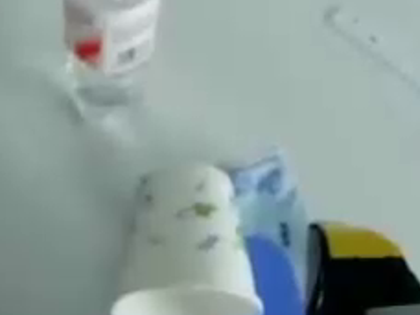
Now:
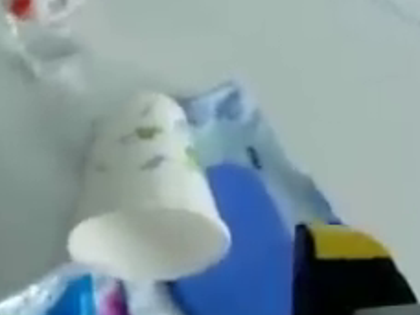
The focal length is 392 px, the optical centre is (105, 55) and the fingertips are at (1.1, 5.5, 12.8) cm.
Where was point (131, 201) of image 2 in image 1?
[188, 280]
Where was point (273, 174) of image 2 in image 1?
[299, 252]
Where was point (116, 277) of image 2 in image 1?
out of view
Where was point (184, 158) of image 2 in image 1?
[234, 237]
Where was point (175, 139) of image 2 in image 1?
[228, 217]
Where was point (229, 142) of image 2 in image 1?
[265, 215]
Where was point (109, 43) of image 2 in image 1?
[162, 96]
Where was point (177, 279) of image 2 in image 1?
out of view
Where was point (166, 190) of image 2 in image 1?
[218, 272]
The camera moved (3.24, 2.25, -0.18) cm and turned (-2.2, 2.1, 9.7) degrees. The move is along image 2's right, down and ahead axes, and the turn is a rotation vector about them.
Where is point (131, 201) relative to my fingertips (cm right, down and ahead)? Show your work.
In image 1: (188, 280)
Lens distortion: too large to triangulate
Depth by eye ≈ 14.4 cm
Right of the camera ≈ 1.0 cm
Down from the camera ≈ 5.7 cm
From the fingertips = (right, down, depth) - fingertips = (1.0, 5.7, 14.4) - (1.1, 5.5, 12.8) = (-0.1, 0.2, 1.6) cm
If I closed now, would that point be between the fingertips? no
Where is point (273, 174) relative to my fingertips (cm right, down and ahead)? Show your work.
In image 1: (299, 252)
Lens distortion: too large to triangulate
Depth by eye ≈ 21.6 cm
Right of the camera ≈ 10.3 cm
Down from the camera ≈ 7.3 cm
From the fingertips = (right, down, depth) - fingertips = (10.3, 7.3, 21.6) - (1.1, 5.5, 12.8) = (9.2, 1.8, 8.8) cm
If I closed now, would that point be between the fingertips? no
